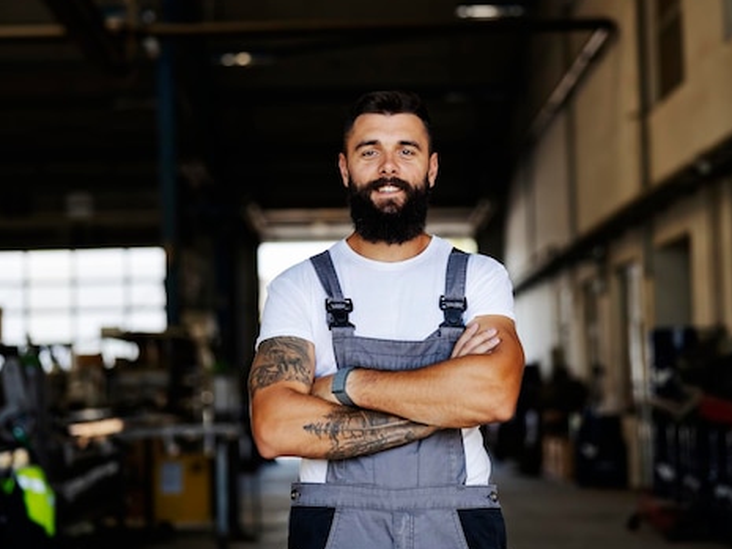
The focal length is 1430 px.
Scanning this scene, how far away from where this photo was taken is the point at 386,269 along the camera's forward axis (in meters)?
2.52

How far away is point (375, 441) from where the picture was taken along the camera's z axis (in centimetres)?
243

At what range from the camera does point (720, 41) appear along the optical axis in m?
11.2

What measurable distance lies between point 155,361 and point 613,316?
623 centimetres

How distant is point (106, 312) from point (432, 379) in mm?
31410

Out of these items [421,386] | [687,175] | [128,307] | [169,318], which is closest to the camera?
[421,386]

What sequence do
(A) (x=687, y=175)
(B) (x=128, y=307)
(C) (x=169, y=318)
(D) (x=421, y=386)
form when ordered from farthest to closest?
(B) (x=128, y=307), (C) (x=169, y=318), (A) (x=687, y=175), (D) (x=421, y=386)

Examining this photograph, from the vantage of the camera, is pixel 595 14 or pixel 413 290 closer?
pixel 413 290

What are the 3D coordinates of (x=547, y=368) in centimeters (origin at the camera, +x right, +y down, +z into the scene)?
(289, 151, 2278)

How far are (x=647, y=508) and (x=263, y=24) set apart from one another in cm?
695

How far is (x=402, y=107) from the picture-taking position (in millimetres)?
2545

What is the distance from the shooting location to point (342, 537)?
2399mm

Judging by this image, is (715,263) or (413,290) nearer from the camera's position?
(413,290)

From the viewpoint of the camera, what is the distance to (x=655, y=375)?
38.7ft

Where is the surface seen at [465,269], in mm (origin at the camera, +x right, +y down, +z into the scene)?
(177, -8, 2538)

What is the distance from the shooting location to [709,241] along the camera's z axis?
40.2 ft

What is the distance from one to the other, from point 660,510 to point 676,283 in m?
4.07

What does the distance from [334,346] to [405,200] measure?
0.94 ft

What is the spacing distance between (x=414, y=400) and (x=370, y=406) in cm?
8

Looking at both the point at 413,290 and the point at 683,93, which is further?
the point at 683,93

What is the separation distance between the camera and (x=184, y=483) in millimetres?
11498

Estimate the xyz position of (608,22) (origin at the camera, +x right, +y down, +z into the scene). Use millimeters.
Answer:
(2607, -2708, 15270)

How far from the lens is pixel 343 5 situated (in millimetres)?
19706
